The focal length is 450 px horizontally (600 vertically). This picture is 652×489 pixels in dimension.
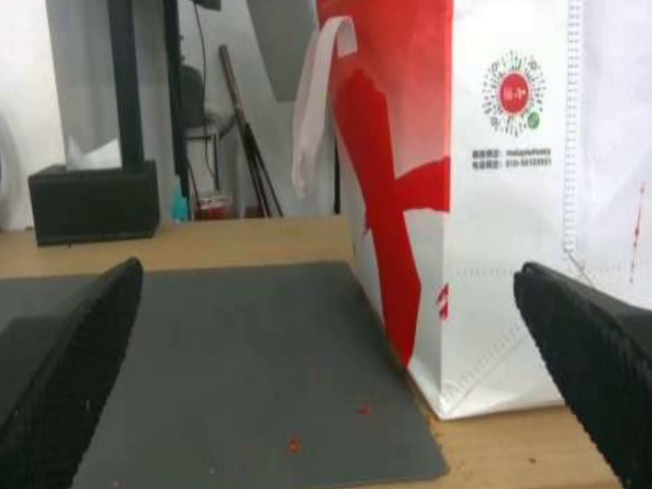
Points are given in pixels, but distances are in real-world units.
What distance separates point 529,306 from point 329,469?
229 mm

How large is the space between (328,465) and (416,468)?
0.06m

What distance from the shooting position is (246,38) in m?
2.83

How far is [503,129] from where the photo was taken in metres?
0.33

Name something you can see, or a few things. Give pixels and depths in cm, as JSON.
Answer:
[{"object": "mat", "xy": [217, 350], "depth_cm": 46.0}, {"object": "bag", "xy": [528, 175], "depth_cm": 33.6}]

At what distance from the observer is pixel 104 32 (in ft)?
3.28

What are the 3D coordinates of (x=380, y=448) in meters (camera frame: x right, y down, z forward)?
(0.041, 0.117, 0.338)

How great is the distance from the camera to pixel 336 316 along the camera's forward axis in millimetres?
531

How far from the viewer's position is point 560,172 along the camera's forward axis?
33.7 cm

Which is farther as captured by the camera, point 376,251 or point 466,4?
point 376,251

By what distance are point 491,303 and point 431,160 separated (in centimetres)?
9.5

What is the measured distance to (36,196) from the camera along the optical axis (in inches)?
28.93

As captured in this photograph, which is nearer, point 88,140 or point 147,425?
point 147,425

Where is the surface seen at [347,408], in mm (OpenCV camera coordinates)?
(18, 106, 377)

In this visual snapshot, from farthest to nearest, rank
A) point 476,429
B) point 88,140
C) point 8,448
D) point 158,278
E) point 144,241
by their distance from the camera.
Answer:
point 88,140
point 144,241
point 158,278
point 476,429
point 8,448

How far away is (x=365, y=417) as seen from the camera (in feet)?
1.21

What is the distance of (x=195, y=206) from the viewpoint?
1473mm

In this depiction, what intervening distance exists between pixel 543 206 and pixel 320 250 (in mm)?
453
